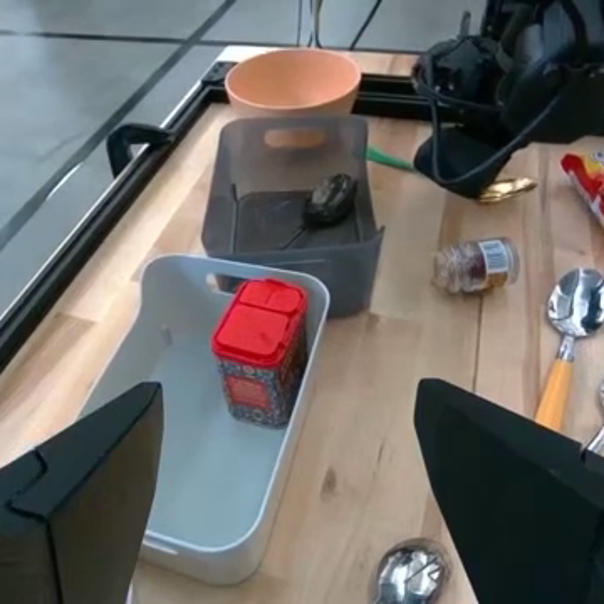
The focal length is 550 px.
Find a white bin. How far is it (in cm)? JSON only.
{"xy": [225, 458], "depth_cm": 37.4}
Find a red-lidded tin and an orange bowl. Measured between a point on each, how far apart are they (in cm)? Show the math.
Red-lidded tin: pixel (259, 338), depth ~ 33.4 cm
Orange bowl: pixel (292, 83), depth ~ 65.2 cm
Gap across the image ~ 29.3 cm
Depth gap = 65.2 - 33.4 = 31.8 cm
Total distance = sqrt(gap across the image**2 + depth gap**2) = sqrt(29.3**2 + 31.8**2) = 43.2 cm
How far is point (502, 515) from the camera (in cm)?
7.7
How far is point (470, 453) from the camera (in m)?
0.09
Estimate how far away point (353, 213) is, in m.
0.53
